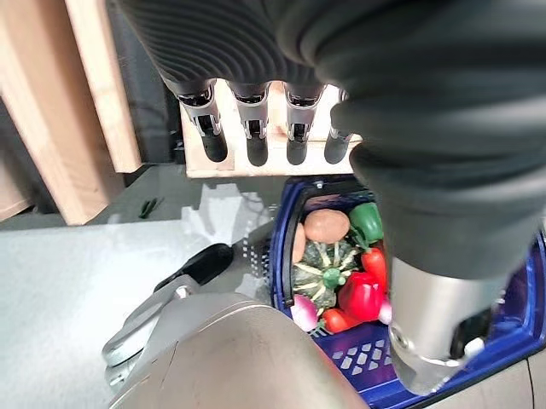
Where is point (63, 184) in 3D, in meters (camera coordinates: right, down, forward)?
(-0.178, -0.030, 0.225)

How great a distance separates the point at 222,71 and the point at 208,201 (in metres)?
0.611

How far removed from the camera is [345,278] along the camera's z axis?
20.87 inches

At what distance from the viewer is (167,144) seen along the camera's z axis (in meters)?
0.260

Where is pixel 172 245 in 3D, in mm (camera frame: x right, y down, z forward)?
(-252, 62, 645)

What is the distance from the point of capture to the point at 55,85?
20.5 centimetres

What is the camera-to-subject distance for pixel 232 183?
2.244 feet

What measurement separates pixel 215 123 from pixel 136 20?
82mm

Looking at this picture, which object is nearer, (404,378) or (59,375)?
(404,378)

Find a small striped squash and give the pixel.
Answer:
(326, 267)

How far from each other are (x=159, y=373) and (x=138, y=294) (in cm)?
55.8

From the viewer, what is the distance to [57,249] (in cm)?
58.8

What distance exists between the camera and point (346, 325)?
0.515 meters

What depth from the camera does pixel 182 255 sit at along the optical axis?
650mm

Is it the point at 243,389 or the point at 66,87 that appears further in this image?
the point at 66,87

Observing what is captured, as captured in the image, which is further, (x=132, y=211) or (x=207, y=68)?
(x=132, y=211)

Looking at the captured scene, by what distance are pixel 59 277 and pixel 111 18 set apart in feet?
1.937

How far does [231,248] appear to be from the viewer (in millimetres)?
673
